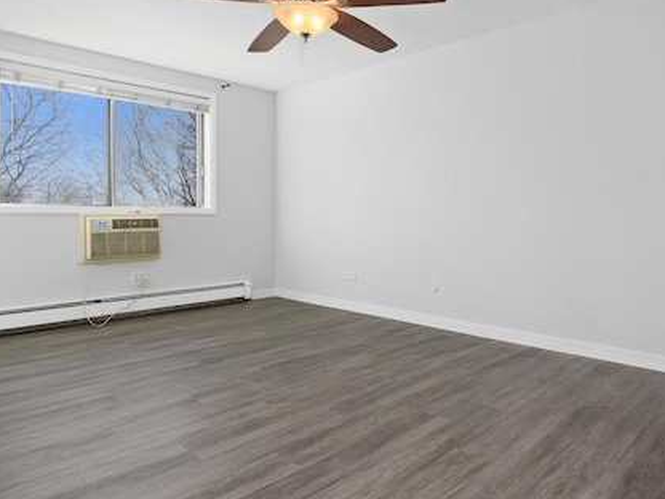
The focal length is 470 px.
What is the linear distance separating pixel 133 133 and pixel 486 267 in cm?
404

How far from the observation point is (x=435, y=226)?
4.45 metres

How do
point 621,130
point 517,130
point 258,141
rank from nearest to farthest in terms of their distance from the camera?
1. point 621,130
2. point 517,130
3. point 258,141

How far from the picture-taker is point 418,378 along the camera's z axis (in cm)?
308

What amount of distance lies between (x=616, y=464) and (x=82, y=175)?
17.0 ft

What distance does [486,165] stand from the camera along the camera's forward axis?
13.1 ft

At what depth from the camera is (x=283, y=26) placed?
113 inches

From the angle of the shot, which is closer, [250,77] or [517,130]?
[517,130]

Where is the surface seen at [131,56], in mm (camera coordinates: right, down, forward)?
(-1991, -1958, 4979)

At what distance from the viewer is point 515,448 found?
2.12 meters

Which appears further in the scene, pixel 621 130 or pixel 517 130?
pixel 517 130

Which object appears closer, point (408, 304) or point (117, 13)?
point (117, 13)

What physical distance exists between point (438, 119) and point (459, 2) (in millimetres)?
1175

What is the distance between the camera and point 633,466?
1.92 m

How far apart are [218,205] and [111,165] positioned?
117cm

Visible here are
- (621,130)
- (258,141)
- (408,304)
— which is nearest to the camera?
(621,130)

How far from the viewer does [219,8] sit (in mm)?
3633

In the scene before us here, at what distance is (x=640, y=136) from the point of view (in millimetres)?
3044

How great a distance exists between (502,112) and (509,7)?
0.83m

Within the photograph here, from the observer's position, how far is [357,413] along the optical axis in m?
2.57

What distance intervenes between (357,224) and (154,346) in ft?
7.55

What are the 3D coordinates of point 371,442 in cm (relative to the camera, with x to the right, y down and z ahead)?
(19, 89, 225)

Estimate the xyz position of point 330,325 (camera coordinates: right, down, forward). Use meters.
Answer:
(0.00, 0.72, 4.62)
